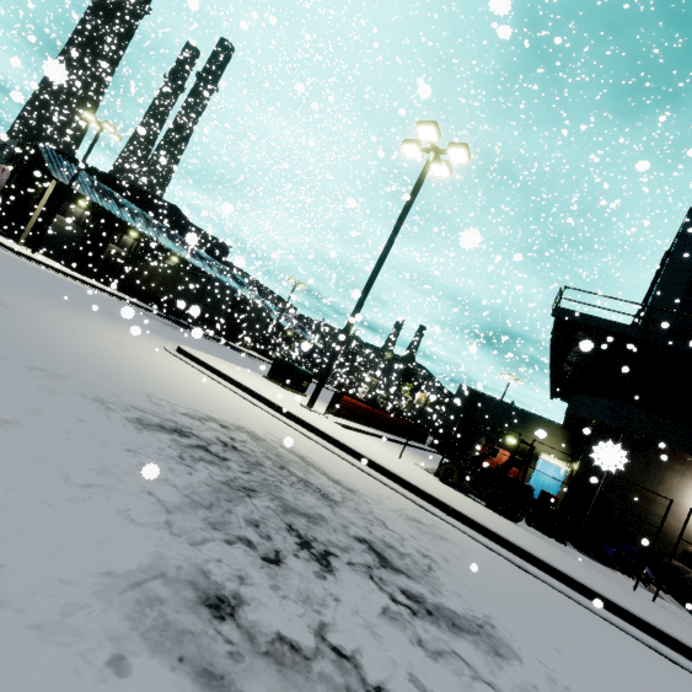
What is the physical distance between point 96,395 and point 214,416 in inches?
87.0

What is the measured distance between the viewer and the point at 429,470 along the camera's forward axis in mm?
13305

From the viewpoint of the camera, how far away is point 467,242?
247 centimetres

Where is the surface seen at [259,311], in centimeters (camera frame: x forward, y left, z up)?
(3517, 769, 297)

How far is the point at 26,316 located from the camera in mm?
7560

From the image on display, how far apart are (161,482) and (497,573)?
4897 millimetres

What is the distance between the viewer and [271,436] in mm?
7432

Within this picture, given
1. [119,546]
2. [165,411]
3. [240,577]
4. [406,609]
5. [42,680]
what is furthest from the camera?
[165,411]

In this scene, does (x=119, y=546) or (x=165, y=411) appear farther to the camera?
(x=165, y=411)

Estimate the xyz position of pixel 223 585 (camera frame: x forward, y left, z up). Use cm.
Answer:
(244, 78, -152)

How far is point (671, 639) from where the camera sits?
5.83m

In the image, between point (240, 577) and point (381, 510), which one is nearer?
point (240, 577)

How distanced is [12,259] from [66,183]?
1447 cm

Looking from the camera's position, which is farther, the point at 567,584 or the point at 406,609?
the point at 567,584

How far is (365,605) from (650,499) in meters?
17.3

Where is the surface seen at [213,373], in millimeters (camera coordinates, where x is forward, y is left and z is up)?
(11740, 3982, -841)

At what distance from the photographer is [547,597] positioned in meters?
5.65

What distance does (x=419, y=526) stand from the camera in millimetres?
6147

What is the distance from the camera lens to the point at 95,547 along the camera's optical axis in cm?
223

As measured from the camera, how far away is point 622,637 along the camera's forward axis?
5.50 metres

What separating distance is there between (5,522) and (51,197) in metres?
40.9

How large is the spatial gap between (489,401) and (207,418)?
23.6m

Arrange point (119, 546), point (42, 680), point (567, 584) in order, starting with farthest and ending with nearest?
point (567, 584), point (119, 546), point (42, 680)
